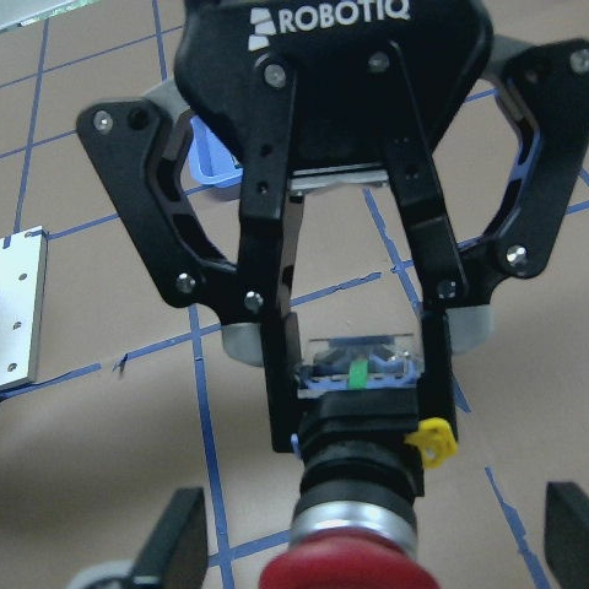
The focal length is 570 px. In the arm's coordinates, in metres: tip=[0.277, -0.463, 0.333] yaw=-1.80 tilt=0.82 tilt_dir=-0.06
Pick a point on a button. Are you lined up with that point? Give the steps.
Button: pixel (358, 491)
Going straight down, the gripper lands at: (372, 500)
Gap right in the image ≈ -0.001 m
Gap up in the image ≈ -0.006 m
Image right, in the arm's axes = (cos(yaw), sin(yaw)) = (cos(-1.80), sin(-1.80)) = (-0.227, -0.974)
Image up, in the arm's axes = (-sin(yaw), cos(yaw)) = (0.974, -0.227)
Move = gap right * image right + gap up * image up = -0.001 * (-0.227, -0.974) + (-0.006) * (0.974, -0.227) = (-0.006, 0.002) m
Target = tip + move = (0.277, -0.463) + (-0.006, 0.002) = (0.271, -0.461) m
Distance to move = sqrt((-0.006)^2 + 0.002^2) = 0.006 m
Lined up (within 0.02 m)? 0.006 < 0.02, so yes
